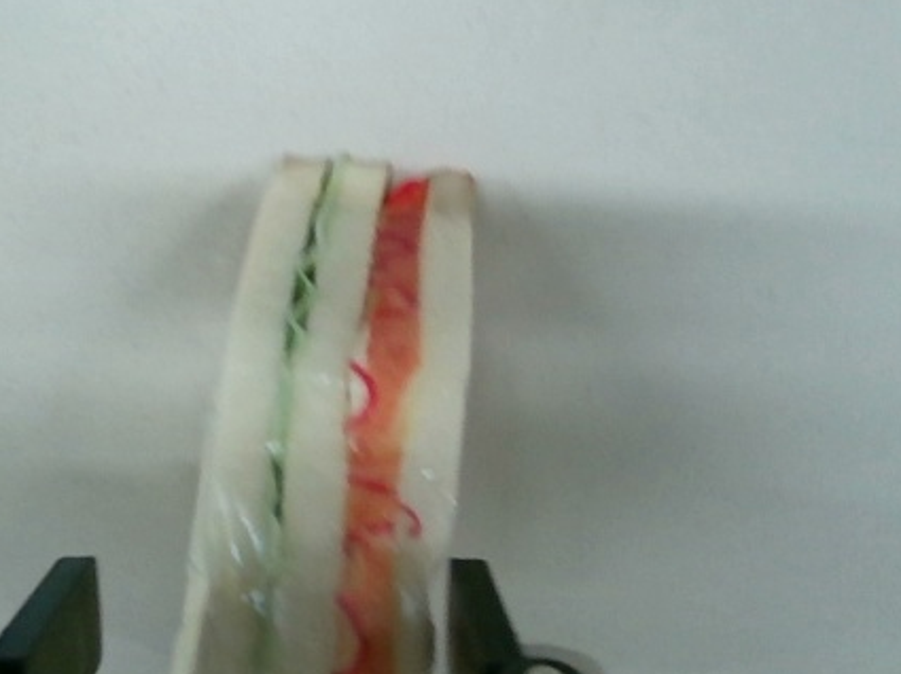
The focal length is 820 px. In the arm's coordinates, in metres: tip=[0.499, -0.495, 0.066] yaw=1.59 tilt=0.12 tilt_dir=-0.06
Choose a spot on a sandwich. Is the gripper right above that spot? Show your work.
Sandwich: at (333, 507)
Where the gripper would land: (277, 587)
Offset right in the picture ≈ 0.011 m
Offset up in the picture ≈ 0.024 m
Picture right, in the arm's axes = (cos(yaw), sin(yaw)) = (cos(1.59), sin(1.59)) = (-0.019, 1.000)
Picture up, in the arm's axes = (-sin(yaw), cos(yaw)) = (-1.000, -0.019)
Move = offset right * picture right + offset up * picture up = 0.011 * (-0.019, 1.000) + 0.024 * (-1.000, -0.019) = (-0.024, 0.011) m
Target = tip + move = (0.499, -0.495) + (-0.024, 0.011) = (0.475, -0.484) m
Length of the move = sqrt((-0.024)^2 + 0.011^2) = 0.026 m
Lined up (within 0.02 m)? 0.026 >= 0.02, so no
